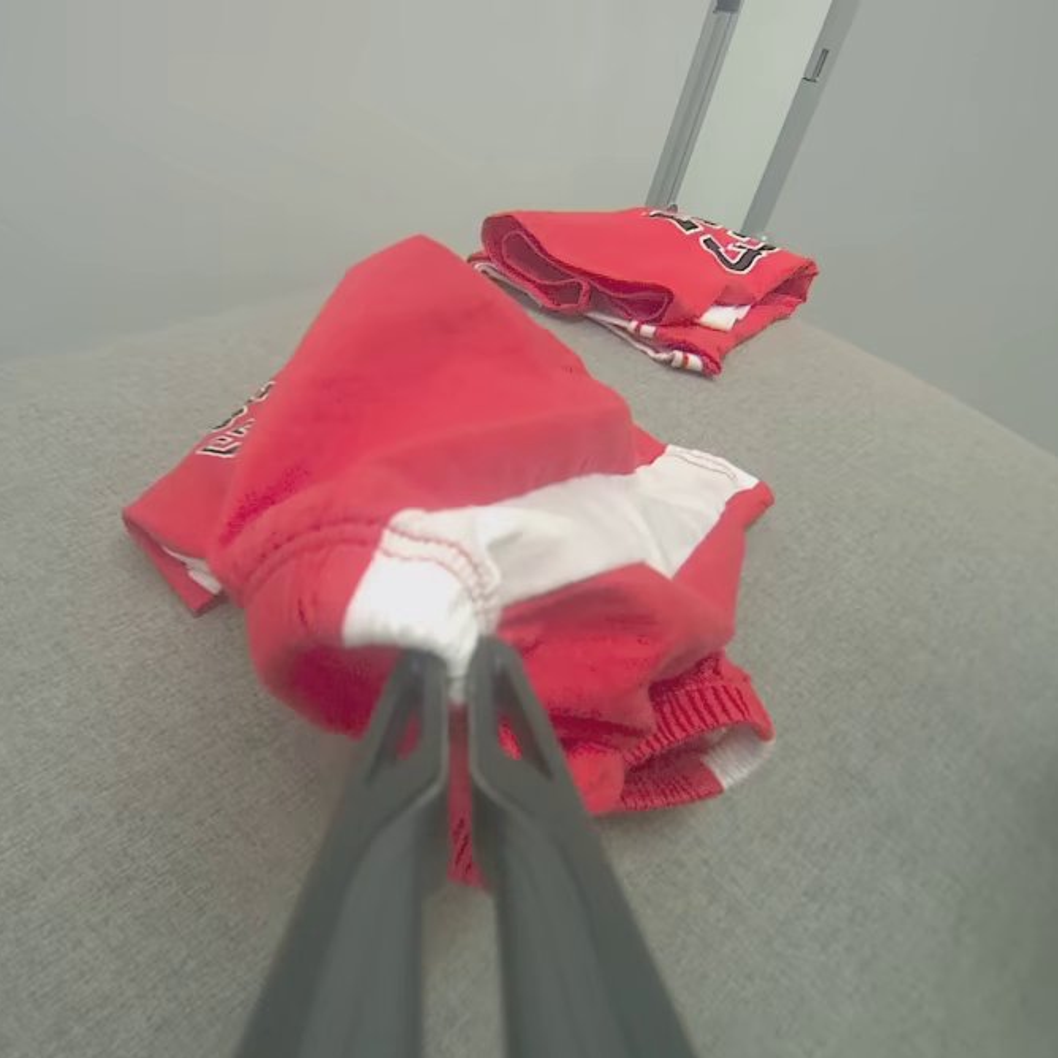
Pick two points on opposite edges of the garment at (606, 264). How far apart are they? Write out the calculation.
Actual size ≈ 20.2 cm
Endpoints: (485, 222), (772, 322)
Size in the image = √((772 − 485)² + (322 − 222)²) = 304 px
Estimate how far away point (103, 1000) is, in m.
0.168
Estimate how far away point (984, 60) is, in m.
0.797
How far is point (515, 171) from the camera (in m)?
0.857
